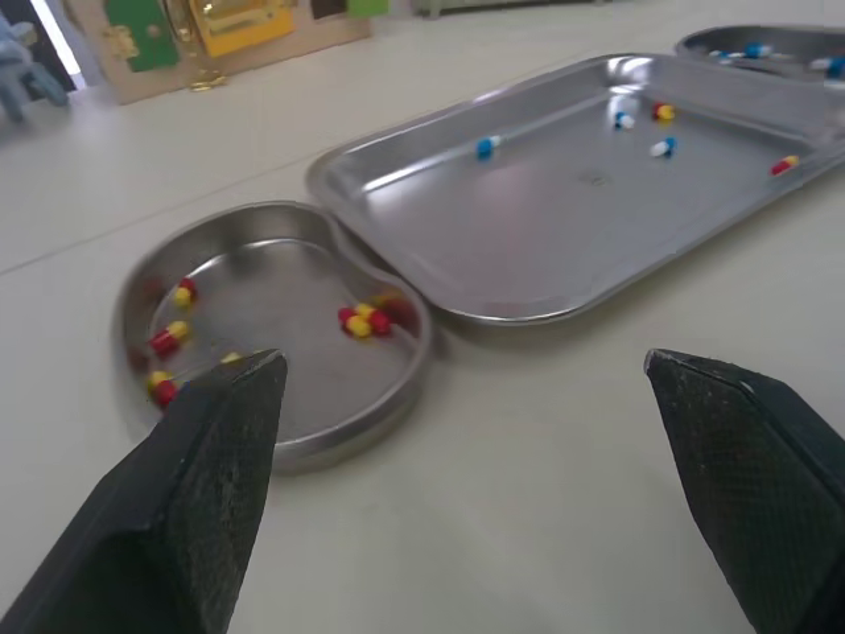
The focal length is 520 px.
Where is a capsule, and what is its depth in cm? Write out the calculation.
Location: (168, 340)
Opposite edges: (153, 351), (189, 326)
Size in pixels = sqrt((189 - 153)**2 + (351 - 326)**2) = 44 px
Actual size ~ 1.9 cm
Depth = focal length * actual size / size in pixels = 520 * 1.9 / 44 = 22.5 cm
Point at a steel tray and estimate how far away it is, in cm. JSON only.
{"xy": [799, 45], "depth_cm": 40.4}
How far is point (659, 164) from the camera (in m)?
0.31
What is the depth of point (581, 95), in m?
0.39
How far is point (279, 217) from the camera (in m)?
0.27
